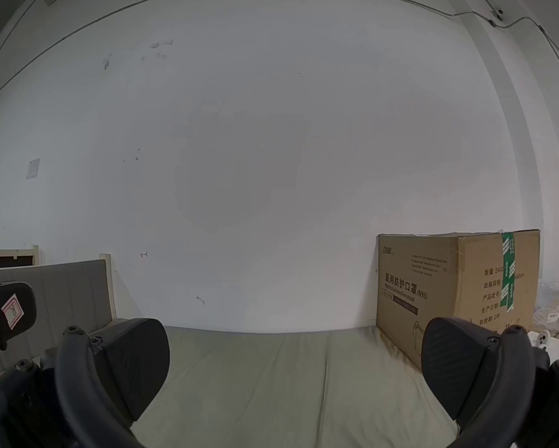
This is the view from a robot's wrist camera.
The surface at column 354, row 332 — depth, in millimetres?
Estimated at 1059 millimetres.
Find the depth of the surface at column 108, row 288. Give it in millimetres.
The surface at column 108, row 288 sits about 1098 millimetres away.
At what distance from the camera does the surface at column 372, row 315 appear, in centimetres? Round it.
113 centimetres.
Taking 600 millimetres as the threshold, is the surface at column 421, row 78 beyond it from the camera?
yes
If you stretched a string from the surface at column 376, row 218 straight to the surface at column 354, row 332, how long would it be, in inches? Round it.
Looks like 24 inches.
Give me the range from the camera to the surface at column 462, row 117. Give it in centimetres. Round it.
I'd say 110 centimetres.
